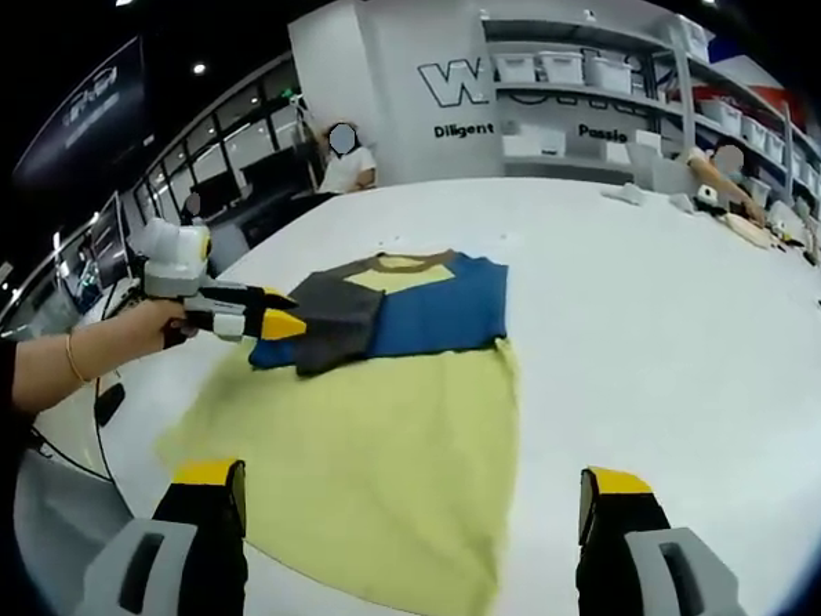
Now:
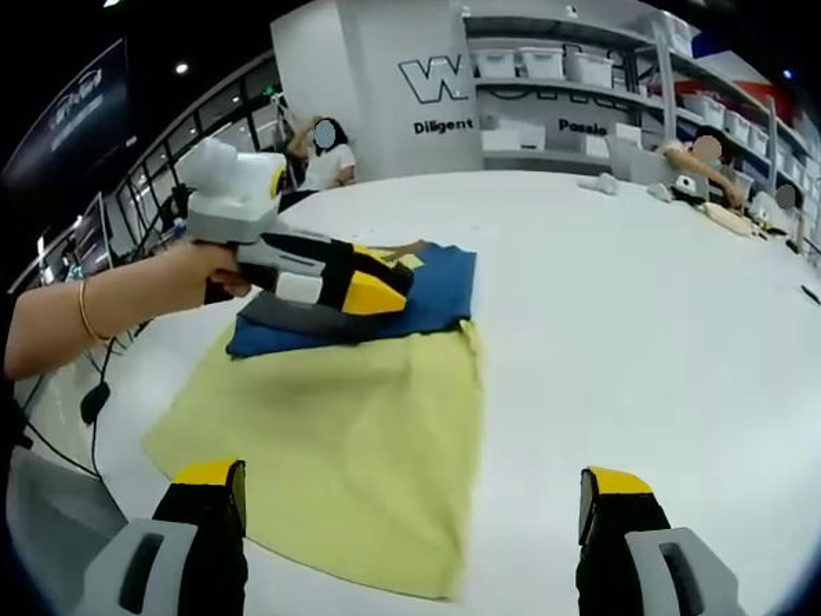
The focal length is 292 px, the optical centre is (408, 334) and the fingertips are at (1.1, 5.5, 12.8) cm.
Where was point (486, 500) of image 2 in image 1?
[522, 520]
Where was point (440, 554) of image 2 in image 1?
[474, 577]
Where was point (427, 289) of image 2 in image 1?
[458, 303]
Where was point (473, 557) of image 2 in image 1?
[509, 579]
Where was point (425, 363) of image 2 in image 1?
[459, 382]
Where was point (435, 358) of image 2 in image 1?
[470, 377]
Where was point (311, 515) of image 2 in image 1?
[336, 535]
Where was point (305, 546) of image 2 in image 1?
[328, 566]
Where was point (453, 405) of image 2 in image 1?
[489, 426]
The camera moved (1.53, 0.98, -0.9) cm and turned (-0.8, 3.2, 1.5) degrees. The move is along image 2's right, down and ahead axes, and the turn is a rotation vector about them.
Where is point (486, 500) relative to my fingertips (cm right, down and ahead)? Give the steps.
In image 1: (522, 520)
Lens distortion: too large to triangulate
Depth by eye ≈ 16.2 cm
Right of the camera ≈ 5.1 cm
Down from the camera ≈ 10.7 cm
Offset = (right, down, depth) - fingertips = (5.1, 10.7, 16.2) - (1.1, 5.5, 12.8) = (4.0, 5.2, 3.4) cm
Would closing now pinch that exact spot? no
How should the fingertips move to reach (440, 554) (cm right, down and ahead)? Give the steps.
In image 1: (474, 577)
Lens distortion: too large to triangulate
Depth by eye ≈ 13.9 cm
Right of the camera ≈ 2.0 cm
Down from the camera ≈ 13.3 cm
Offset = (right, down, depth) - fingertips = (2.0, 13.3, 13.9) - (1.1, 5.5, 12.8) = (0.9, 7.8, 1.1) cm
Would closing now pinch that exact spot? no
